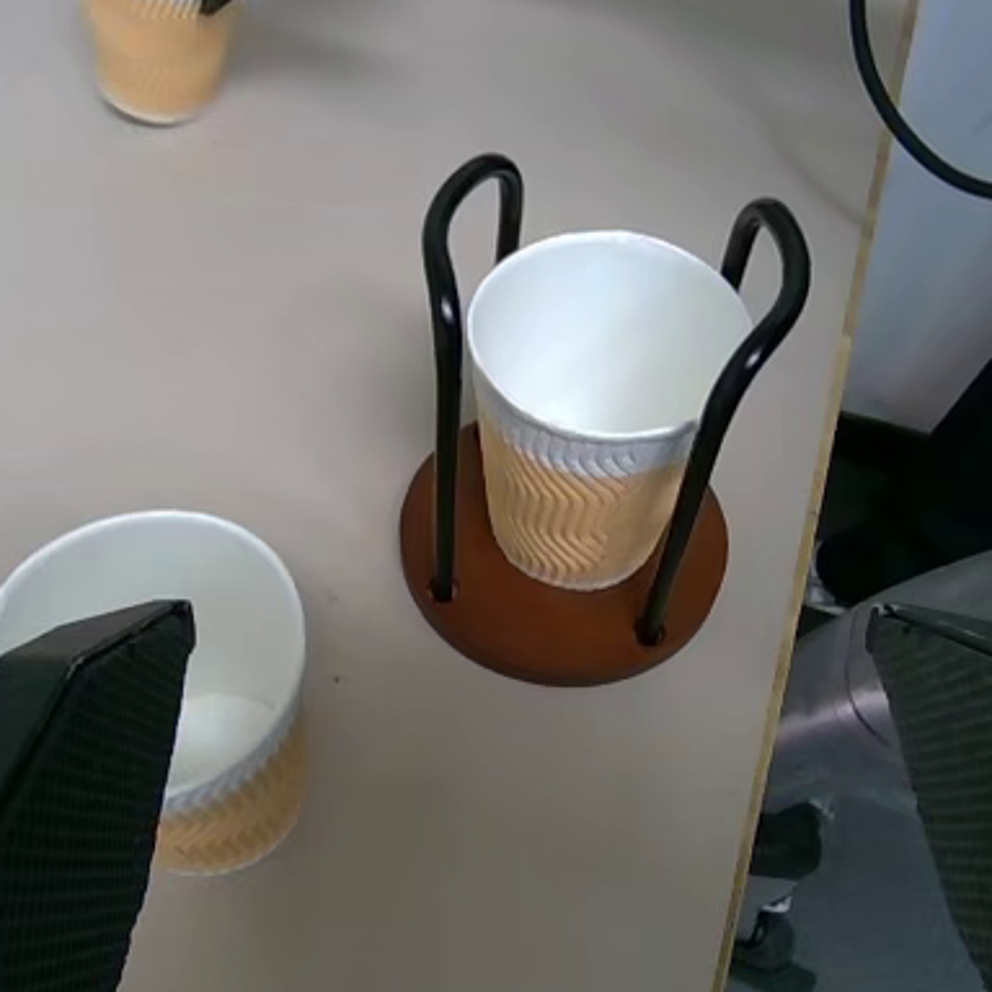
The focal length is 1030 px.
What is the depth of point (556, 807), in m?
0.289
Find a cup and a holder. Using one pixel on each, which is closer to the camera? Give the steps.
Cup: at (158, 50), depth ~ 40.9 cm
Holder: at (538, 634), depth ~ 31.0 cm
Depths: 31.0 < 40.9
Closer: holder
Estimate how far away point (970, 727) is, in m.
0.087
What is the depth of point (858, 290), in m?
0.393
